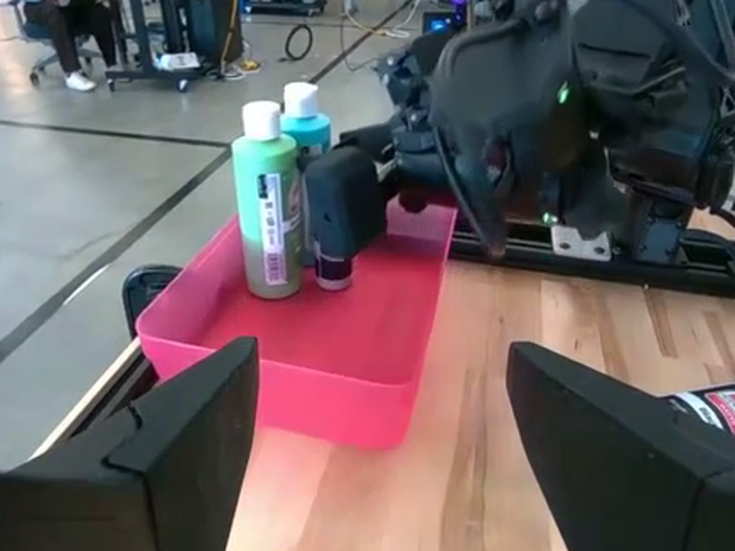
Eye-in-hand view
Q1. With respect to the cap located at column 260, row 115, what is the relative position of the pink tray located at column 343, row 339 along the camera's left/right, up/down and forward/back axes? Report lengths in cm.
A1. 6.1 centimetres right, then 16.9 centimetres down, then 3.2 centimetres forward

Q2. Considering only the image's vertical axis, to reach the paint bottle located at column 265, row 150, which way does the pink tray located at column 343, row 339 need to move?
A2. Up

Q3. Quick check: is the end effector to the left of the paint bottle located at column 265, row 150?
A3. No

